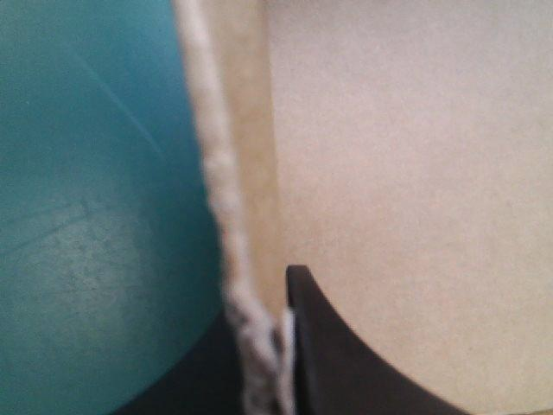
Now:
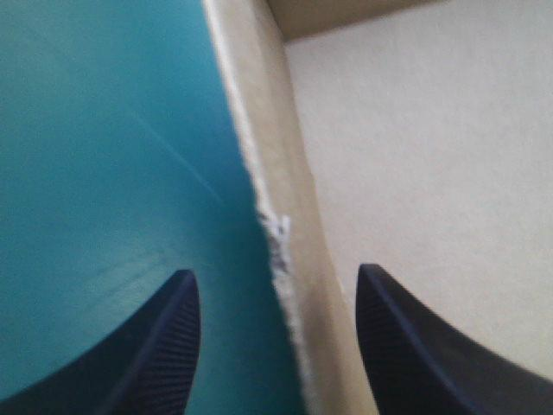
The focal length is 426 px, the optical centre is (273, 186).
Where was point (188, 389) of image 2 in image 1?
on the gripper
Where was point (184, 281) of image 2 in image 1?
on the gripper
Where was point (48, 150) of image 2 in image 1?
out of view
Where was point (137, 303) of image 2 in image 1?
[52, 260]
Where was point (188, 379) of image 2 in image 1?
on the gripper
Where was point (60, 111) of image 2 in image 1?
out of view
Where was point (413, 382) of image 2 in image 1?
on the gripper
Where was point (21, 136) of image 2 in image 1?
out of view
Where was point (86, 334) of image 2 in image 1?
out of view
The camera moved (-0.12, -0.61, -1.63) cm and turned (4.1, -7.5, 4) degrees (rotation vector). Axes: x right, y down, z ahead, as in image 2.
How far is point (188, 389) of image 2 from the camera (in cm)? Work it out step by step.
Same point in image 1: it moves with the camera, so can't triangulate
Depth ≈ 10.8 cm
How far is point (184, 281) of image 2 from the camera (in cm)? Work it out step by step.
Same point in image 1: it moves with the camera, so can't triangulate
Depth ≈ 10.6 cm
